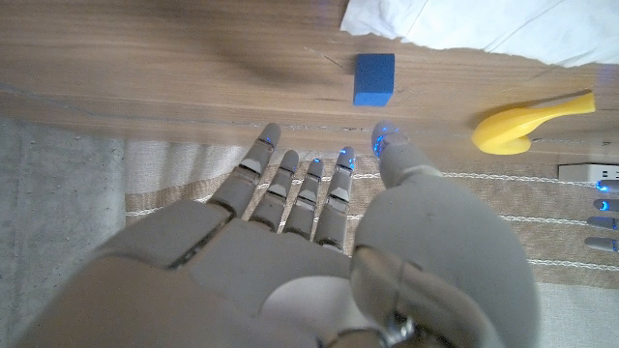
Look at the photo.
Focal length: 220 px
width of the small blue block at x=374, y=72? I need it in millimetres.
26 millimetres.
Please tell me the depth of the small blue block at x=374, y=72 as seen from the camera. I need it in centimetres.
14.7 centimetres.
